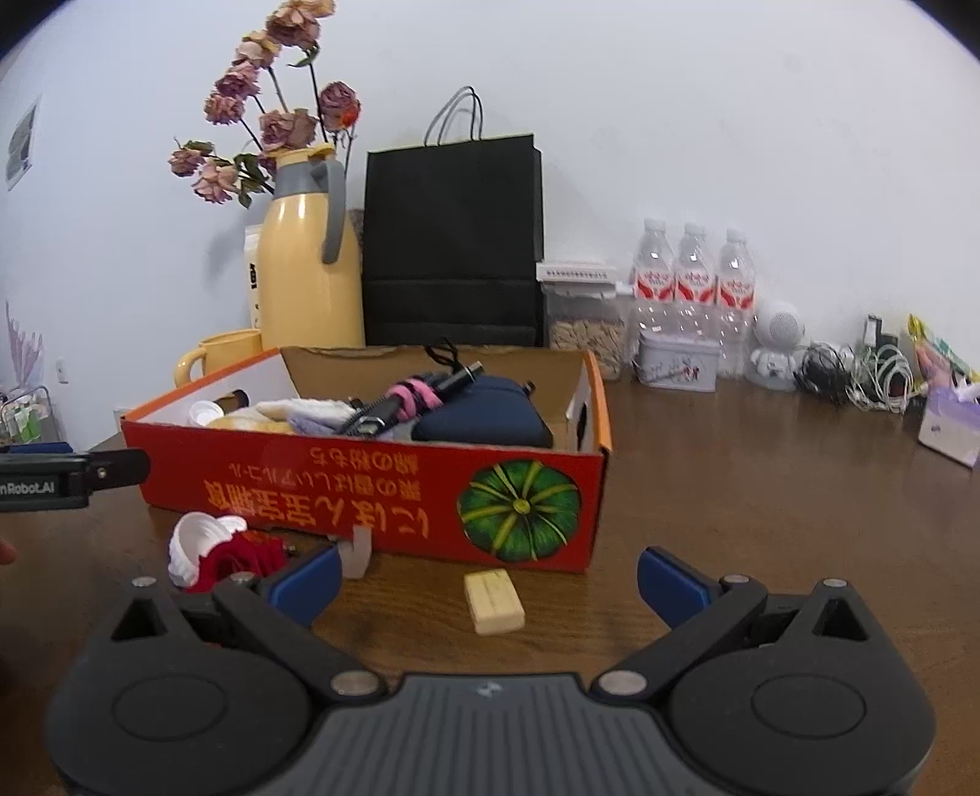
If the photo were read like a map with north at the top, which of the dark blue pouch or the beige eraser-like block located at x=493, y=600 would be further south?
The beige eraser-like block
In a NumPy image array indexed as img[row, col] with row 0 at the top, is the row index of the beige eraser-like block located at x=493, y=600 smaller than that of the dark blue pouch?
No
